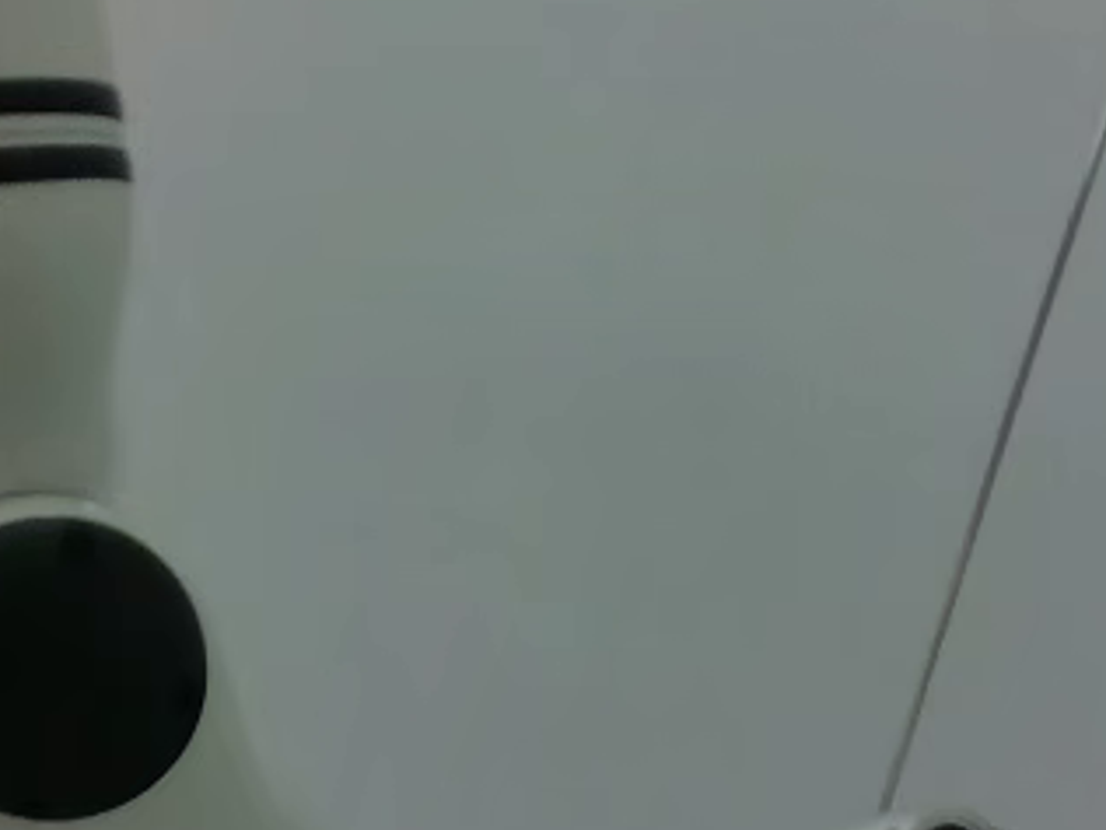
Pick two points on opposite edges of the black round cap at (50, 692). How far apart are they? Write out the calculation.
Real size ≈ 5.6 cm
Opposite edges: (50, 520), (50, 817)
Size in the image = 817 - 520 = 297 px
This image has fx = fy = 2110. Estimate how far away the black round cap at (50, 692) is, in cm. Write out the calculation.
Distance = focal length * real size / size in the image = 2110 * 5.6 / 297 = 39.8 cm
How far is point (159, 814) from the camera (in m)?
0.407
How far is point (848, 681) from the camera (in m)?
0.715
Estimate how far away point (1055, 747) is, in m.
0.717
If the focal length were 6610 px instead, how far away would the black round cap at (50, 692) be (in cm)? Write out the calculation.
Distance = focal length * real size / size in the image = 6610 * 5.6 / 297 = 124.6 cm
